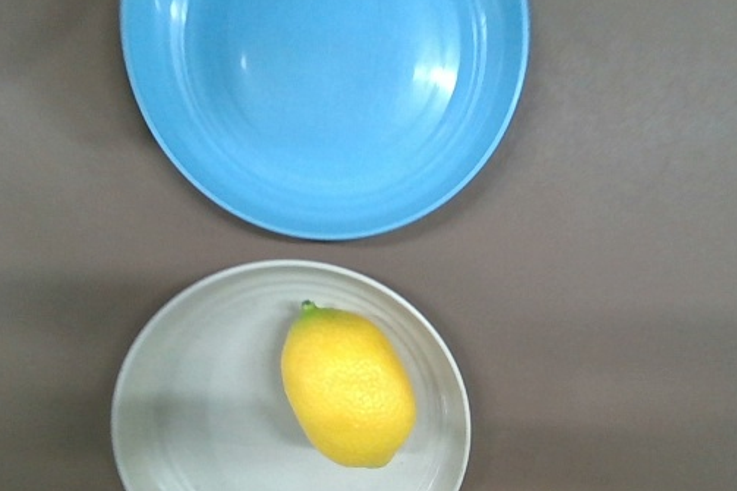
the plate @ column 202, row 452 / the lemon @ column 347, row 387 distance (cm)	11.9
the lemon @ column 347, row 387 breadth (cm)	5.8
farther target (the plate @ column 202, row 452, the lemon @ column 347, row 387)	plate
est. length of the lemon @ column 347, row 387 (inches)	3.6
